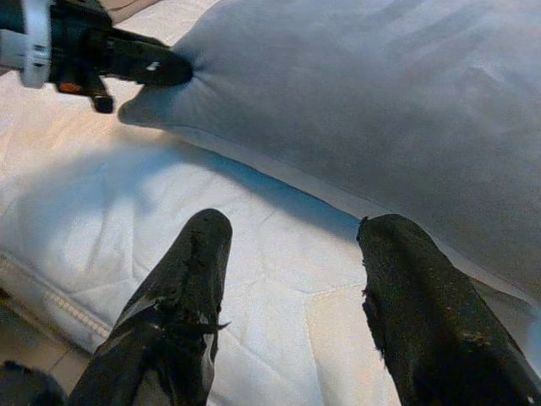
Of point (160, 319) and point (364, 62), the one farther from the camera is point (364, 62).
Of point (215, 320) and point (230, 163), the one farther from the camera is point (230, 163).
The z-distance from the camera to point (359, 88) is 7.8 in.
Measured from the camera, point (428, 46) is 7.6 in away.
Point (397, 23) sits 8.0 in from the camera.
